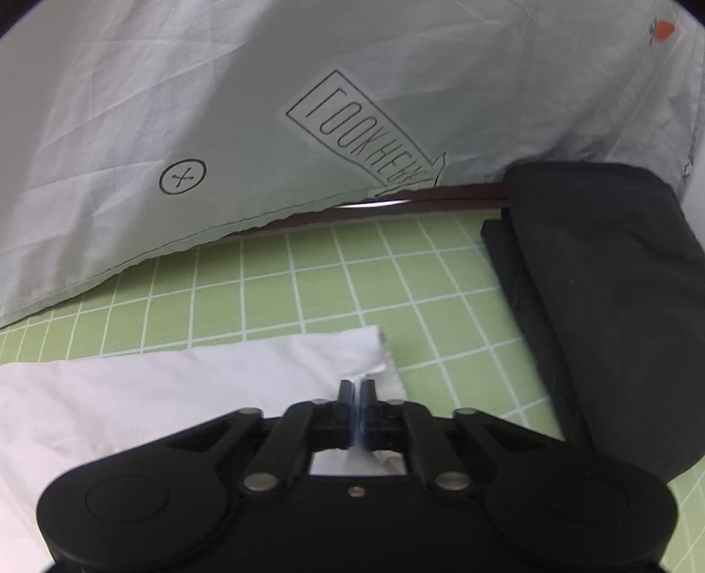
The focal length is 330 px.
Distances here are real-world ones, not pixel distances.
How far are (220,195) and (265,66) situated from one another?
0.292 feet

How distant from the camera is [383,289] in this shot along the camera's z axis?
0.240 metres

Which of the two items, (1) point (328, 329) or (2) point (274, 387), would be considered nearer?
(2) point (274, 387)

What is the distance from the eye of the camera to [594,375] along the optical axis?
152 millimetres

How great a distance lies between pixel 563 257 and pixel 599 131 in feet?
0.572

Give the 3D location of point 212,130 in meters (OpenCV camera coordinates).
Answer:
(-0.085, -0.102, 0.156)

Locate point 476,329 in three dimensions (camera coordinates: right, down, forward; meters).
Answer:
(0.083, 0.016, 0.222)

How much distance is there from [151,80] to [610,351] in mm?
319

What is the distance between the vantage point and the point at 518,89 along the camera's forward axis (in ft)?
0.600

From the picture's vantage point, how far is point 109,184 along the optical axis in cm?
16.1

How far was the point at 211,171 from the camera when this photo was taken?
176 millimetres

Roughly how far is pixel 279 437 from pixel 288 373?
12.3 cm

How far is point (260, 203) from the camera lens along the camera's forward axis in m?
0.207

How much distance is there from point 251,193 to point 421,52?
14.0 cm

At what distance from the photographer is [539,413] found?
7.19 inches

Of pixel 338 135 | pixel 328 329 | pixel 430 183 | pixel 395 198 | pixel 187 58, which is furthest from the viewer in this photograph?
pixel 395 198

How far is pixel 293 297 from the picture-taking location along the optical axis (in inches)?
9.08

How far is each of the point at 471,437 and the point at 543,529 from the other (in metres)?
0.035

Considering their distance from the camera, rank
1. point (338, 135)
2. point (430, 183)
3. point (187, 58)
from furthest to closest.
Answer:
point (430, 183), point (338, 135), point (187, 58)

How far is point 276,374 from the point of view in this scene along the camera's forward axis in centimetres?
19.3

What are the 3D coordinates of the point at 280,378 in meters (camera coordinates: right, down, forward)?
(-0.048, 0.043, 0.191)

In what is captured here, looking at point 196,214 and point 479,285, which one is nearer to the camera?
point 196,214

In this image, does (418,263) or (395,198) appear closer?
(418,263)
